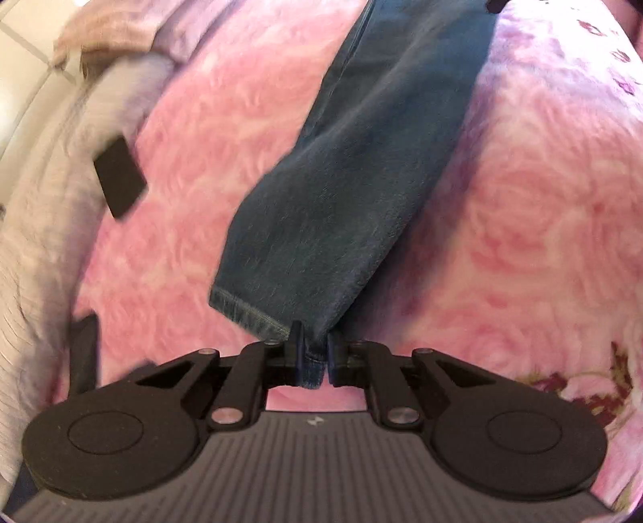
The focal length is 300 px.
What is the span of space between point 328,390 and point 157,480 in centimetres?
18.6

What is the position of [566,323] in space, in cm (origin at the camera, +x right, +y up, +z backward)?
(17.9, -4.1, -16.1)

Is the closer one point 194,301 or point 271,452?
point 271,452

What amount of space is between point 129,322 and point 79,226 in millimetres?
214

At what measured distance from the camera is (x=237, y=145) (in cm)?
33.2

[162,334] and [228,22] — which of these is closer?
[162,334]

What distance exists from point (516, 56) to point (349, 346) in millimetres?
362

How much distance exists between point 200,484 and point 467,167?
0.26m

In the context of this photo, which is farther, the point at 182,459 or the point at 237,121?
the point at 237,121

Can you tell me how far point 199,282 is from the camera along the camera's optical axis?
293 mm

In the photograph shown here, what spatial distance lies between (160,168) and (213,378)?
1.337 ft

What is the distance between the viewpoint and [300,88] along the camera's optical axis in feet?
1.06

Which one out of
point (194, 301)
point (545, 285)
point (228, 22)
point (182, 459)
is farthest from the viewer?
point (228, 22)

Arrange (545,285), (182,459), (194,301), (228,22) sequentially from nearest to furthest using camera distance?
1. (182,459)
2. (545,285)
3. (194,301)
4. (228,22)

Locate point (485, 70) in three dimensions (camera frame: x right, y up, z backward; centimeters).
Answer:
(17.6, 21.4, -23.5)

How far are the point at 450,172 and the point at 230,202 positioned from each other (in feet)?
0.73

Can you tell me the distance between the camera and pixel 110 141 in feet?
1.29

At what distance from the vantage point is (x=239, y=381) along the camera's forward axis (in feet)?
0.25

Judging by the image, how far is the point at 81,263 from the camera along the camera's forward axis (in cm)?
38.2

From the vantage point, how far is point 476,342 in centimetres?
18.6

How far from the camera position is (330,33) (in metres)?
0.33

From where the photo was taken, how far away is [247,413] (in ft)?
0.20

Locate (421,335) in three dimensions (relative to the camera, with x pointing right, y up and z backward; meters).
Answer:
(0.071, -0.049, -0.202)
